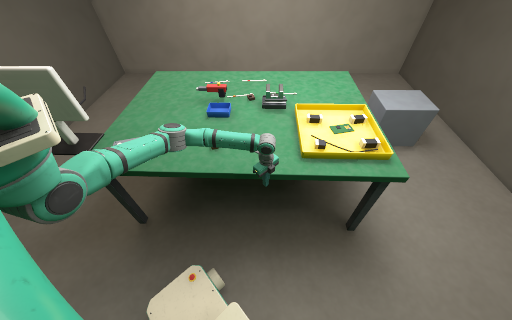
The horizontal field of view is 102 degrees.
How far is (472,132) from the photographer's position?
2.255 meters

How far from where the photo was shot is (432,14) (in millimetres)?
2836

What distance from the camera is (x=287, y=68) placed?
11.722 ft

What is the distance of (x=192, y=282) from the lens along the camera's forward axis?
1252 mm

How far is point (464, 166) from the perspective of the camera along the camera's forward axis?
2.112 meters

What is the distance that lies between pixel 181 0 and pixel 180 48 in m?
0.662

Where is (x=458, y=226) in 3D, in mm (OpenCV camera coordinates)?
(1640, 538, 1684)

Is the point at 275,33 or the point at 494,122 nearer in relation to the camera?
the point at 494,122

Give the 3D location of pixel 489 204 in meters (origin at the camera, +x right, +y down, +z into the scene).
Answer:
(2.036, 0.388, 1.814)

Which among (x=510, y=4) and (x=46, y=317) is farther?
(x=510, y=4)

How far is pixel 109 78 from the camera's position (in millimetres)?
3388

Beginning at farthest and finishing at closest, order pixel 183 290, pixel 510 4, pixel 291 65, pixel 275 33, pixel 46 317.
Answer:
pixel 291 65 → pixel 275 33 → pixel 510 4 → pixel 183 290 → pixel 46 317

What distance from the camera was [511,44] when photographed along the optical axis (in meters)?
1.910

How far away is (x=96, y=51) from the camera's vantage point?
3.120m

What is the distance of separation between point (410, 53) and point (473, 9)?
98.8cm

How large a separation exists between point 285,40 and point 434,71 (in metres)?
2.100

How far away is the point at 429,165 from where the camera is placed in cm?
213.0

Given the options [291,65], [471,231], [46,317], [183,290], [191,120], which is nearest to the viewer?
[46,317]

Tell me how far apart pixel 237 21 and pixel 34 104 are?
10.921 feet

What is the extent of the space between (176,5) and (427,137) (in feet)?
12.281

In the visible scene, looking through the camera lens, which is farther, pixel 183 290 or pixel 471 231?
pixel 471 231

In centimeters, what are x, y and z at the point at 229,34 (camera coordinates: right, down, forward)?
(-41.2, -195.0, 323.1)

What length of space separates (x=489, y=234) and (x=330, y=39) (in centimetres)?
299.6
